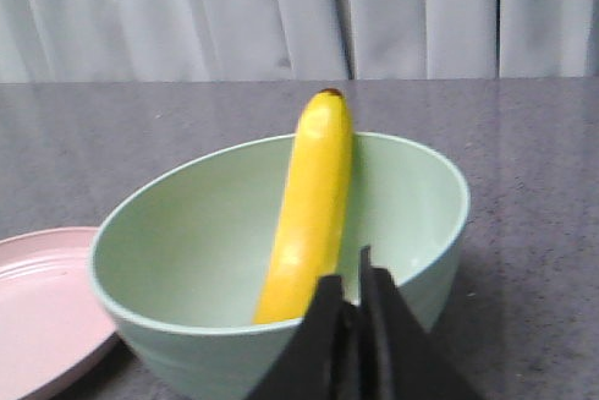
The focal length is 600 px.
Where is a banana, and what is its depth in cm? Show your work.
Position in the image: (306, 246)
Edges: (283, 203), (344, 217)
Span in pixels = √((344 − 283)² + (217 − 203)²) = 63 px
Actual span ≈ 3.8 cm
Depth = focal length × actual span / span in pixels = 600 × 3.8 / 63 = 36.2 cm
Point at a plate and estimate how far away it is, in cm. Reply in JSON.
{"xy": [34, 329], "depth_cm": 40.9}
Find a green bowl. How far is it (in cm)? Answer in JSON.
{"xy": [181, 253], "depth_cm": 37.9}
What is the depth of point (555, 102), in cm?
66.7
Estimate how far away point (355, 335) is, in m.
0.098
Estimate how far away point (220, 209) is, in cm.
40.2
